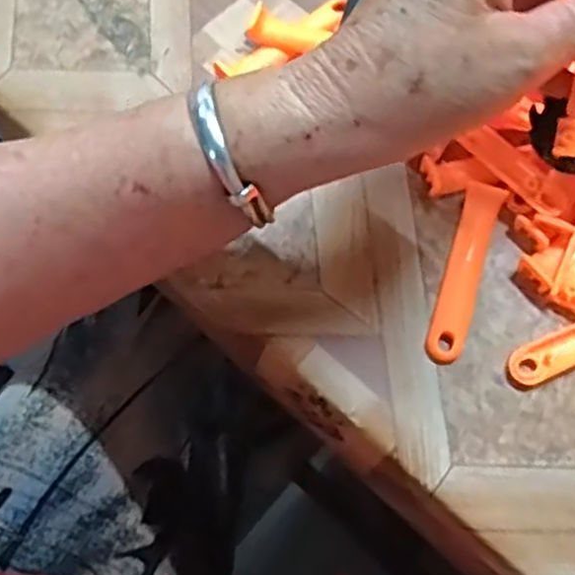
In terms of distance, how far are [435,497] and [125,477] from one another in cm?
22.0

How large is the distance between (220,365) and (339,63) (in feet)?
0.932

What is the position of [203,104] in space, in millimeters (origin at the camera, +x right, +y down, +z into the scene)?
(-28, -61, 258)

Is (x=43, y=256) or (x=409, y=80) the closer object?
(x=409, y=80)

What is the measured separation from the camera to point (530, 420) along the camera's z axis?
1.027 ft

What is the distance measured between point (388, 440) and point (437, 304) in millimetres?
59

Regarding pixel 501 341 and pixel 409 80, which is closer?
pixel 409 80

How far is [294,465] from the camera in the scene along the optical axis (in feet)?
3.250

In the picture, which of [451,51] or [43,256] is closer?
[451,51]

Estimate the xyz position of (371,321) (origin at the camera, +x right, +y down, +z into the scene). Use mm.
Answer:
(34, 13, 327)

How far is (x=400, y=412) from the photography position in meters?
0.314

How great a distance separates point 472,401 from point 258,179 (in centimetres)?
13.0

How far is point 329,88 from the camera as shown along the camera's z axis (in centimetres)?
24.4

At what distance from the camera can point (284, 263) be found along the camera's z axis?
33.5cm

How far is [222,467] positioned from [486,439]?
0.227m

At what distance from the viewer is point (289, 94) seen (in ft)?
0.812

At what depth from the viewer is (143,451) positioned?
47.1 centimetres

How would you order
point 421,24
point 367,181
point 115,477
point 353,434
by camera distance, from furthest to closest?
point 115,477, point 367,181, point 353,434, point 421,24

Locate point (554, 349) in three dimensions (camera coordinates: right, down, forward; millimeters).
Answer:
(107, 24, 319)

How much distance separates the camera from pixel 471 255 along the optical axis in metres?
0.335

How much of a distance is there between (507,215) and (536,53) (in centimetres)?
10.7

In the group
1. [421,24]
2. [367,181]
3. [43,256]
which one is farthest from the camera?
[367,181]

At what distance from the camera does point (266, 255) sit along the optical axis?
33.6 centimetres
